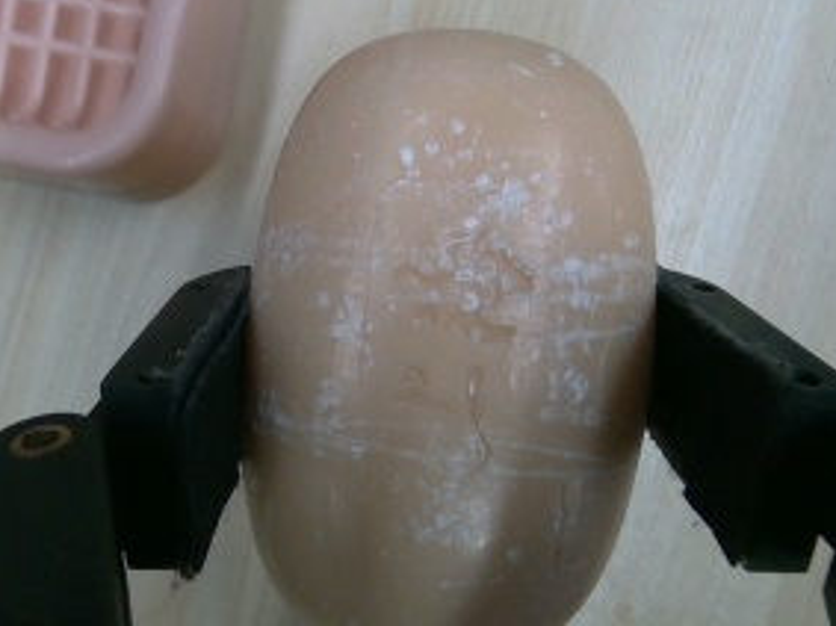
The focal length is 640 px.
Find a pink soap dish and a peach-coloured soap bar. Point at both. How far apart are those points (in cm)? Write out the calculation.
Pink soap dish: pixel (45, 90), depth: about 12.4 cm
Peach-coloured soap bar: pixel (453, 279), depth: about 7.5 cm
Offset in the image plane: about 8.2 cm
Depth offset = 12.4 - 7.5 = 4.9 cm
Total distance = sqrt(offset in the image plane^2 + depth offset^2) = sqrt(8.2^2 + 4.9^2) = 9.6 cm
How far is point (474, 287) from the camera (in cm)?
7.5
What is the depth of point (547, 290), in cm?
7.5
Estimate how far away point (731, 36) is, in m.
0.15
